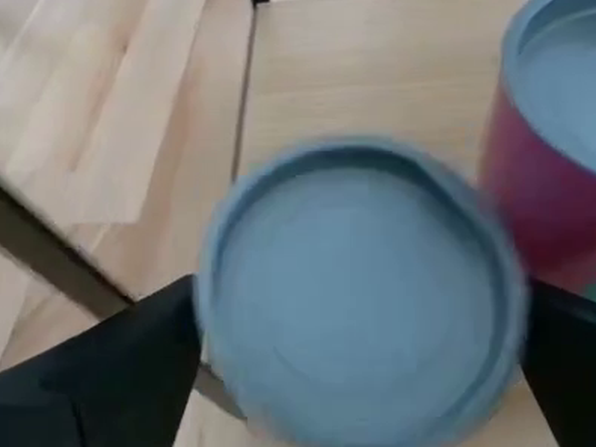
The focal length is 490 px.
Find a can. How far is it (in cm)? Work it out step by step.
Location: (361, 289)
Edges: (195, 301), (525, 301)
Size in pixels = 525 - 195 = 330 px
Physical size ≈ 6.0 cm
Depth = focal length · physical size / size in pixels = 490 · 6.0 / 330 = 8.9 cm
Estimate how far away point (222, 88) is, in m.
0.29
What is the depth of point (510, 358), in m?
0.09
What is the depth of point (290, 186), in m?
0.10
